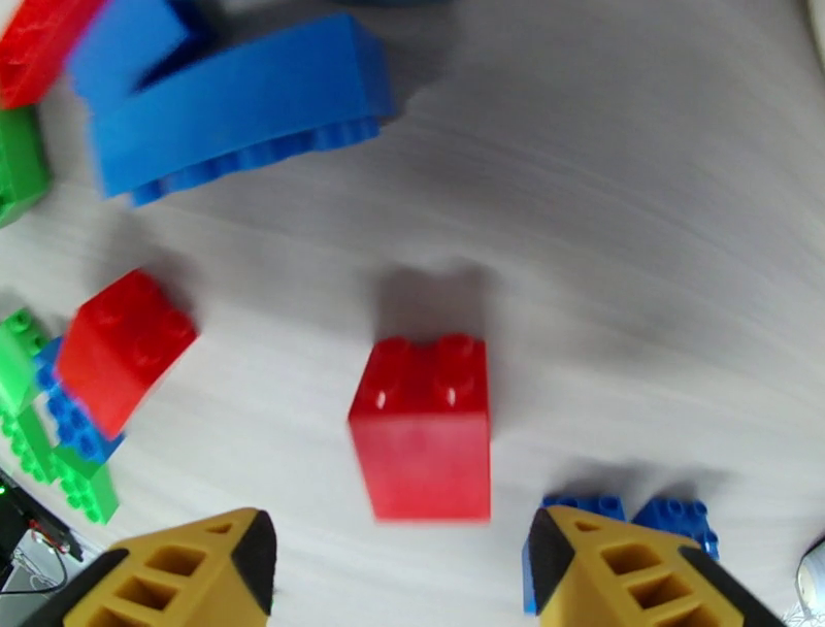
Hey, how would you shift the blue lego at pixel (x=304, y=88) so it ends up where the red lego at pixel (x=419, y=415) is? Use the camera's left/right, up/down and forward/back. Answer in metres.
right by 0.019, then down by 0.057, then forward by 0.029

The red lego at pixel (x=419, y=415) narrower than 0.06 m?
yes

